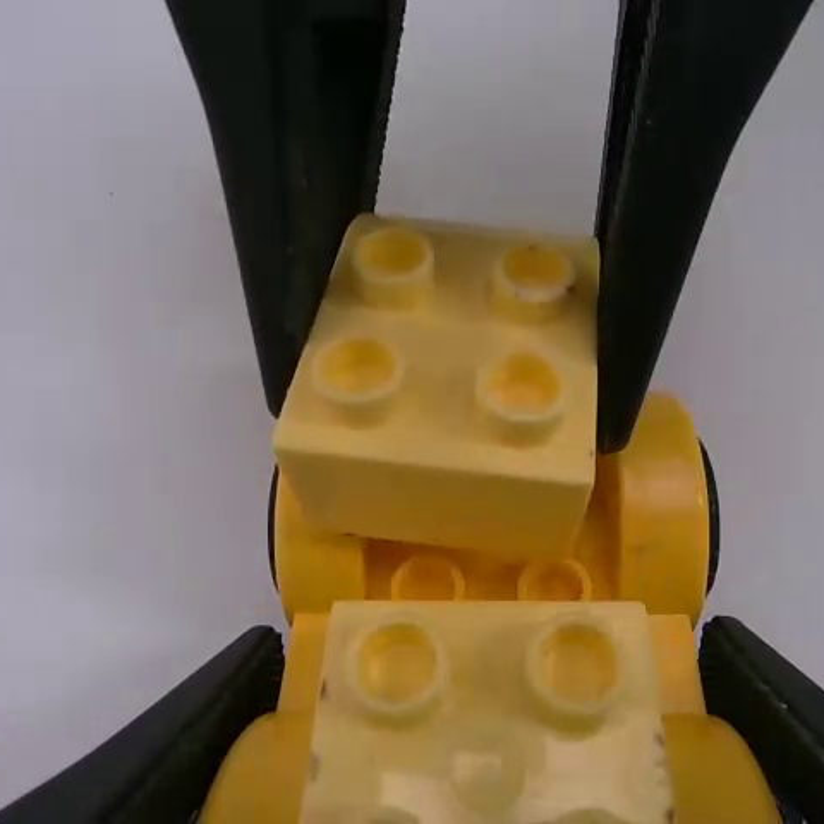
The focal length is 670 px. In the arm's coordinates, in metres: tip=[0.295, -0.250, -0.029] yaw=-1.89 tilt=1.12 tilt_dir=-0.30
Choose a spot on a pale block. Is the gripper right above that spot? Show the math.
Pale block: at (440, 412)
Where the gripper would land: (492, 661)
Gap right in the image ~ -0.004 m
Gap up in the image ~ 0.012 m
Image right, in the arm's axes = (cos(yaw), sin(yaw)) = (cos(-1.89), sin(-1.89)) = (-0.314, -0.949)
Image up, in the arm's axes = (-sin(yaw), cos(yaw)) = (0.949, -0.314)
Move = gap right * image right + gap up * image up = -0.004 * (-0.314, -0.949) + 0.012 * (0.949, -0.314) = (0.013, 0.000) m
New position = tip + move = (0.295, -0.250) + (0.013, 0.000) = (0.308, -0.250) m
Length of the move = sqrt(0.013**2 + 0.000**2) = 0.013 m
Lined up (within 0.02 m)? 0.013 < 0.02, so yes
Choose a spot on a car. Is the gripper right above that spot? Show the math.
Car: at (665, 498)
Where the gripper would land: (492, 661)
Gap right in the image ~ 0.022 m
Gap up in the image ~ 0.013 m
Image right, in the arm's axes = (cos(yaw), sin(yaw)) = (cos(-1.89), sin(-1.89)) = (-0.314, -0.949)
Image up, in the arm's axes = (-sin(yaw), cos(yaw)) = (0.949, -0.314)
Move = gap right * image right + gap up * image up = 0.022 * (-0.314, -0.949) + 0.013 * (0.949, -0.314) = (0.005, -0.025) m
New position = tip + move = (0.295, -0.250) + (0.005, -0.025) = (0.300, -0.275) m
Length of the move = sqrt(0.005**2 + (-0.025)**2) = 0.025 m
Lined up (within 0.02 m)? 0.025 >= 0.02, so no
